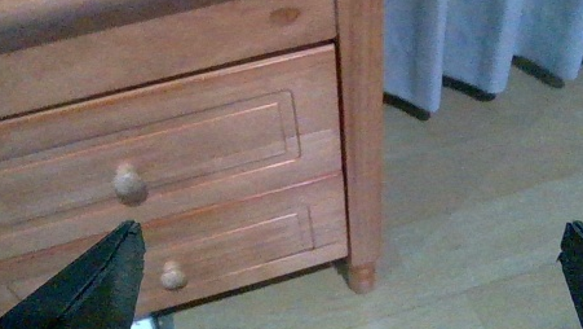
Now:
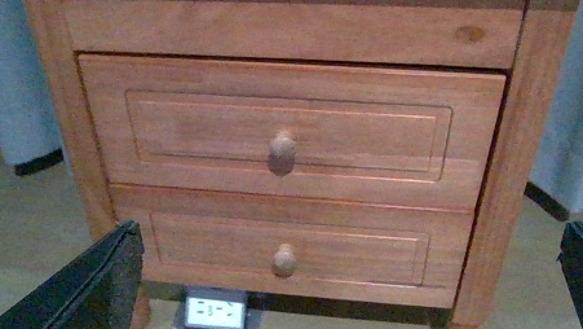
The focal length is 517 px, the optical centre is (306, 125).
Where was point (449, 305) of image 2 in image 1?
[345, 253]
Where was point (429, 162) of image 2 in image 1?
[285, 144]
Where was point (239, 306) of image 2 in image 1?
[147, 321]
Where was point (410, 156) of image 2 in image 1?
[264, 145]
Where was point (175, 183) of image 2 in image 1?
[22, 251]
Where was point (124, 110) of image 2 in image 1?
out of view
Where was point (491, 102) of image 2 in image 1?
[327, 73]
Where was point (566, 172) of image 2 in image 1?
[418, 78]
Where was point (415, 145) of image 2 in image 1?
[266, 134]
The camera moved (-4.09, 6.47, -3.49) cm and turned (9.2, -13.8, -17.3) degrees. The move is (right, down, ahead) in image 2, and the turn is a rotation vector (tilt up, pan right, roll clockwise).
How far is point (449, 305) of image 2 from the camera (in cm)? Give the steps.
Same point in image 1: (345, 253)
Lens distortion: small
Without the rotation = (345, 253) rotated by (-9.2, 13.8, 17.3) degrees = (421, 378)
Parallax in y = 378 - 305 = 73 px
Pixels from centre = 378 - 125 = 253 px
Depth = (focal length * move down - pixels from centre * move ahead) / parallax = (517 * 6.47 - 253 * (-3.49)) / 73 = (3344.99 - (-882.97)) / 73 = 4227.96 / 73 = 57.9 cm
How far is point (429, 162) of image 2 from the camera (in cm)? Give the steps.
Same point in image 1: (285, 144)
Lens distortion: small
Without the rotation = (285, 144) rotated by (-9.2, 13.8, 17.3) degrees = (392, 240)
Parallax in y = 240 - 162 = 78 px
Pixels from centre = 240 - 125 = 115 px
Depth = (focal length * move down - pixels from centre * move ahead) / parallax = (517 * 6.47 - 115 * (-3.49)) / 78 = (3344.99 - (-401.35)) / 78 = 3746.34 / 78 = 48.0 cm
